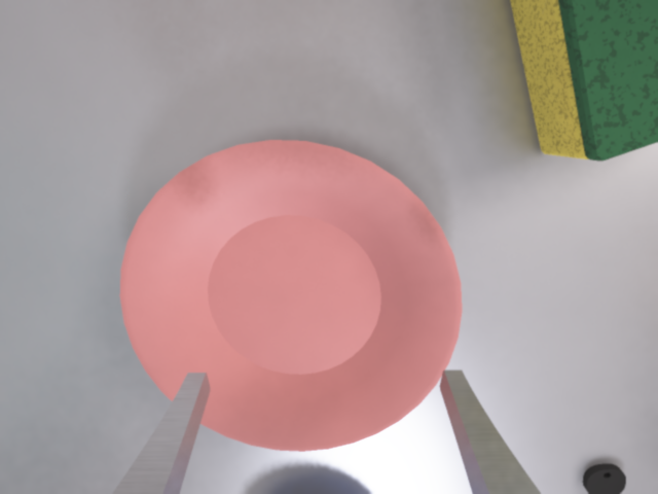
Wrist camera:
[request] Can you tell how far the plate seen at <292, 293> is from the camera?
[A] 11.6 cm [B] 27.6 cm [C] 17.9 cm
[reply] [C] 17.9 cm
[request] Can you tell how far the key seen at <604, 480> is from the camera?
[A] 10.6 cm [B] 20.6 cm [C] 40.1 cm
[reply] [B] 20.6 cm
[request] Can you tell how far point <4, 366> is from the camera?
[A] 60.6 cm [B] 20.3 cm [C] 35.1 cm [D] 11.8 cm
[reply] [B] 20.3 cm
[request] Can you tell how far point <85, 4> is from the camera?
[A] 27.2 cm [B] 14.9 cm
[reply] [B] 14.9 cm
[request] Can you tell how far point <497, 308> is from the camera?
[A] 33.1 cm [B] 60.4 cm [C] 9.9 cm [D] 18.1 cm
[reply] [D] 18.1 cm
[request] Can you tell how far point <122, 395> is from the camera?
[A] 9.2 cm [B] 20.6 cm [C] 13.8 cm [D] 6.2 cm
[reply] [B] 20.6 cm
